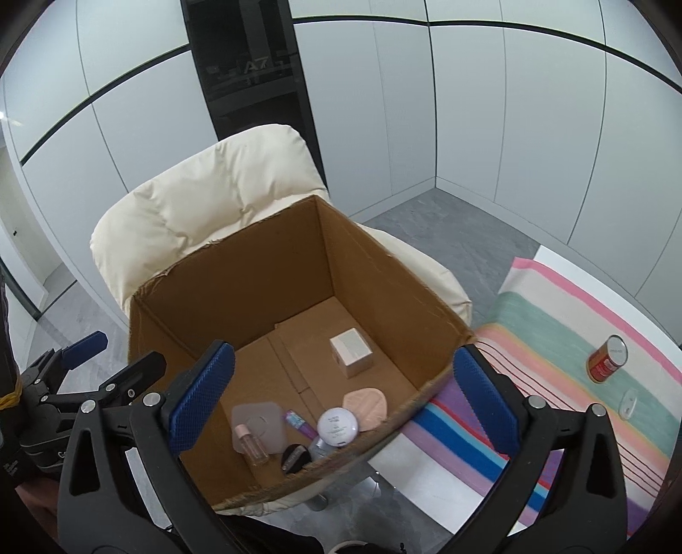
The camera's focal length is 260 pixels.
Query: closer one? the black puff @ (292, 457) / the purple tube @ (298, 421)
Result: The black puff, it seems.
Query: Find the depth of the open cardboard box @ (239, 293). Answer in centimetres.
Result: Depth: 37.2 cm.
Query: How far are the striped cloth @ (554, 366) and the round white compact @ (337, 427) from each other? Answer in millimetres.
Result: Around 337 mm.
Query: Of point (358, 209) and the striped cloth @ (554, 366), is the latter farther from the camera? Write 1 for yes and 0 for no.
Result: 0
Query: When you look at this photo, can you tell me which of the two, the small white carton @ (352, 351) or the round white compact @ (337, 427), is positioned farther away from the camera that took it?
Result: It would be the small white carton.
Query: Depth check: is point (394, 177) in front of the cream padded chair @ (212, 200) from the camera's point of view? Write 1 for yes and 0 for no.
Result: 0
